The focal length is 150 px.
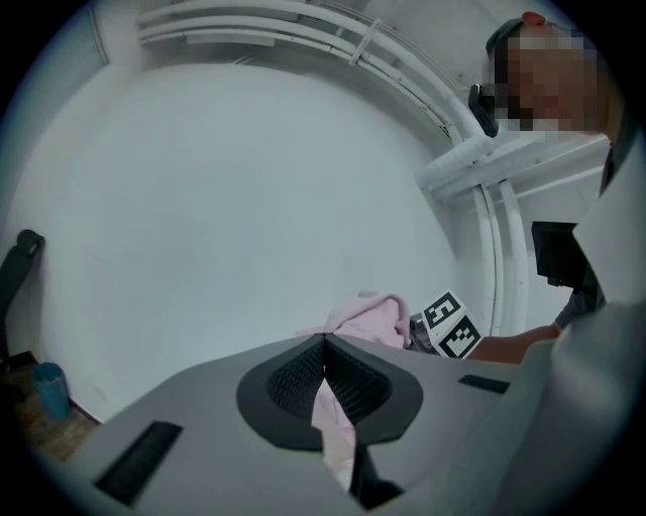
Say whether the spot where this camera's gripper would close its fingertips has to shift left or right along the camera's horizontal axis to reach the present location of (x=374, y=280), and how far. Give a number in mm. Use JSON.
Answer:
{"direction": "right", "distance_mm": 231}

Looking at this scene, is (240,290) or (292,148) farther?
(292,148)

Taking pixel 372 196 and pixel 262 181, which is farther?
pixel 372 196

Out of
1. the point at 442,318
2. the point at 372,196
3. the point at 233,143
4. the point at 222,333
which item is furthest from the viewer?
the point at 372,196

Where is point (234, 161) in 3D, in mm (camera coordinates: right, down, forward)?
(-359, -400, 511)

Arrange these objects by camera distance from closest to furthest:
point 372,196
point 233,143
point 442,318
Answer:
1. point 442,318
2. point 233,143
3. point 372,196

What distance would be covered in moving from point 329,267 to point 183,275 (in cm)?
53.7

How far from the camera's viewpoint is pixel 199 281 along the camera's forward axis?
0.43 metres

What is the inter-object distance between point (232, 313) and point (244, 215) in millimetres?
352

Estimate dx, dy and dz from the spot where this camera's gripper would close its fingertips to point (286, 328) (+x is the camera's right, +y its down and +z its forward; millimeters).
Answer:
(-138, 195, 401)

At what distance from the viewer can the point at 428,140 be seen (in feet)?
3.75

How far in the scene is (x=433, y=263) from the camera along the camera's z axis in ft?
2.79

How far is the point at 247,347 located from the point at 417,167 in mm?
1487

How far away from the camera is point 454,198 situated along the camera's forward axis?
36.26 inches

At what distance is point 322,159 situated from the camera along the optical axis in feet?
2.14

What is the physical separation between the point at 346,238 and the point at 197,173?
0.67m

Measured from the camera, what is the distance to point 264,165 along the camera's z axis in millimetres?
553

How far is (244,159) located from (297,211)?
321mm

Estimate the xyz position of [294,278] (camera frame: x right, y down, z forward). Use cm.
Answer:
(-10.2, 7.1, 54.4)

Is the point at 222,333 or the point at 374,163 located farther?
the point at 374,163

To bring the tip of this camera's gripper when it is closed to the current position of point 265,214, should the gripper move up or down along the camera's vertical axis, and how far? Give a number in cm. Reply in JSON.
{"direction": "up", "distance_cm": 22.1}

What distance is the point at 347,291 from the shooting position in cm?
61.1

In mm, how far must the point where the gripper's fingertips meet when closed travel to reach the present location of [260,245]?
478

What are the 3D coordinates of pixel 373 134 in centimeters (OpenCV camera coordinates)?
(34.5, -83.7, 82.4)

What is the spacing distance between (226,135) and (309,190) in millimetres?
474

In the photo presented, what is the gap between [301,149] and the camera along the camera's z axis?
24.39 inches

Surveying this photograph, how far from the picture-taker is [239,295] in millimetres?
473
